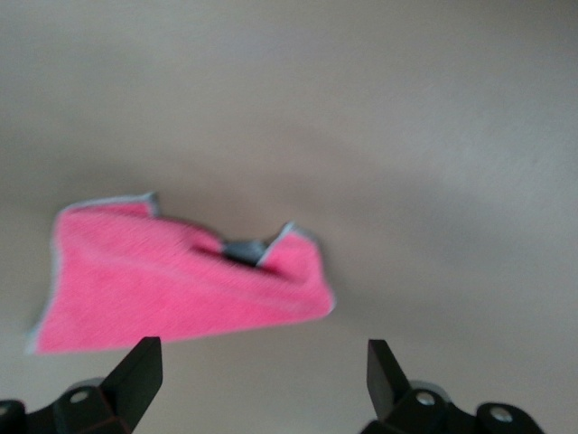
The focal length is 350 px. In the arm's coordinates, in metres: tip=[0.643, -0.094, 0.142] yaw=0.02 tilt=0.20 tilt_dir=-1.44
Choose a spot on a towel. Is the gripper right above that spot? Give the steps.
Towel: at (139, 273)
Going straight down, the gripper lands at: (272, 235)
Error right in the image ≈ -0.115 m
Error up in the image ≈ -0.028 m
Image right, in the arm's axes = (cos(yaw), sin(yaw)) = (cos(0.02), sin(0.02)) = (1.000, 0.020)
Image up, in the arm's axes = (-sin(yaw), cos(yaw)) = (-0.020, 1.000)
Move = error right · image right + error up · image up = -0.115 · (1.000, 0.020) + (-0.028) · (-0.020, 1.000) = (-0.114, -0.030) m
Target = tip + move = (0.643, -0.094) + (-0.114, -0.030) = (0.529, -0.124) m
Length of the move = √((-0.114)² + (-0.030)²) = 0.118 m
Lined up (within 0.02 m)? 0.118 ≥ 0.02, so no
